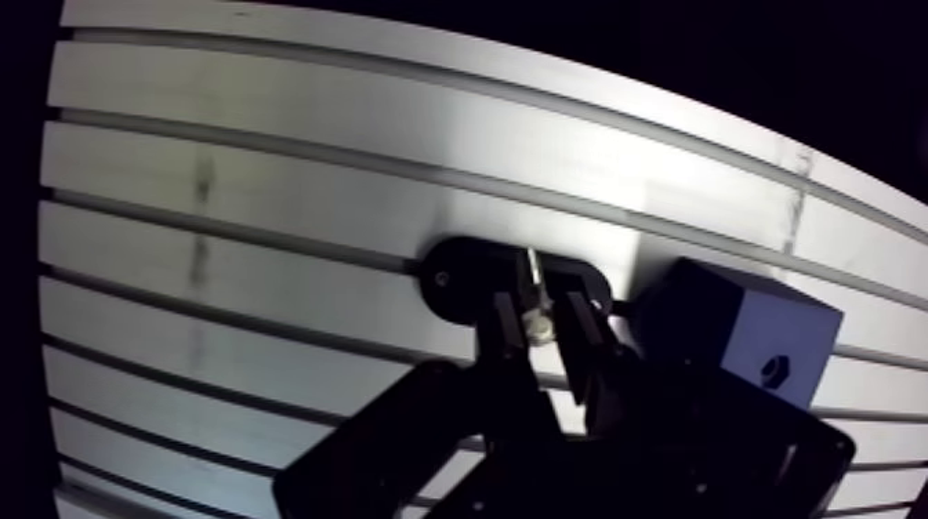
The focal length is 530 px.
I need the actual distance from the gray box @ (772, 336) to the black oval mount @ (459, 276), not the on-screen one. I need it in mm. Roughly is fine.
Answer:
161 millimeters.
